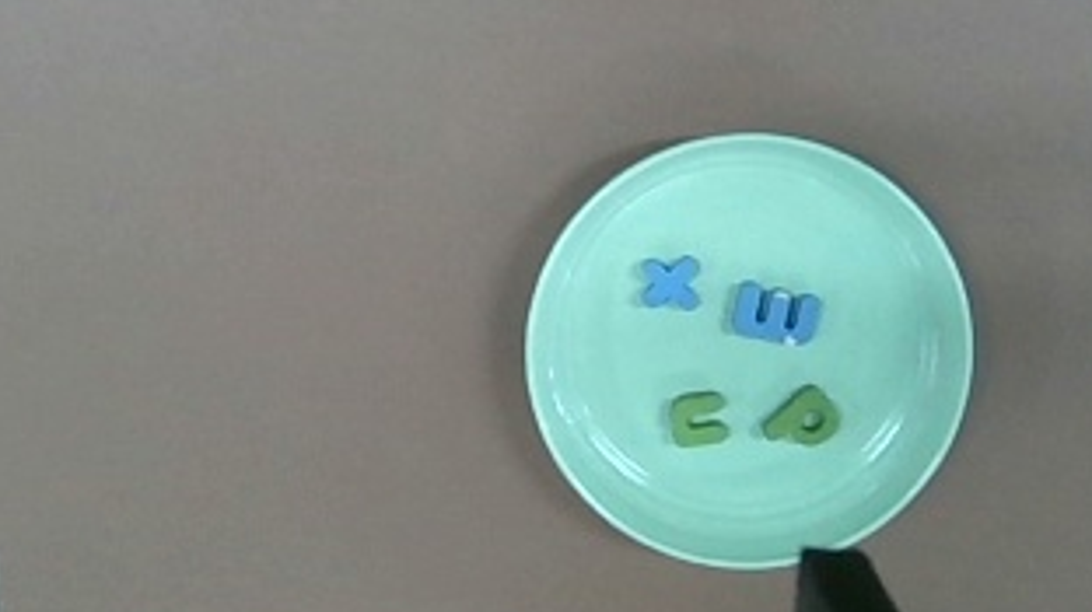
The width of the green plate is 7.8 in.
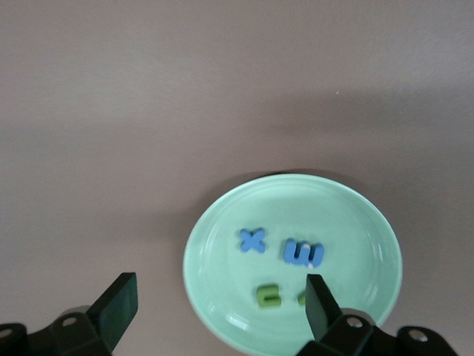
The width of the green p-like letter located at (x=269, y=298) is 0.9 in.
